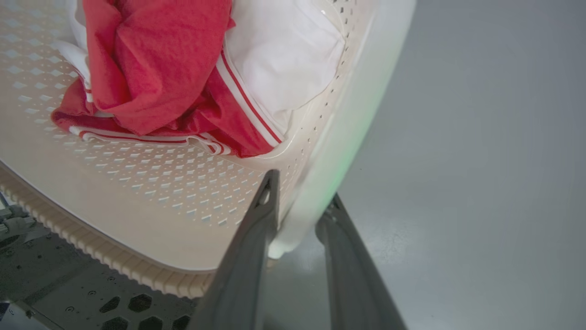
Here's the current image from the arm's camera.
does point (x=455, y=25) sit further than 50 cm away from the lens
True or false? False
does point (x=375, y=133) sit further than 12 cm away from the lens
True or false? True
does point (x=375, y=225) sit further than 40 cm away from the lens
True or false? False
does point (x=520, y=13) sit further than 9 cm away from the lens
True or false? True
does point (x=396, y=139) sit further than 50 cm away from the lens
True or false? False
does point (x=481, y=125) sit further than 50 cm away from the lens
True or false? False
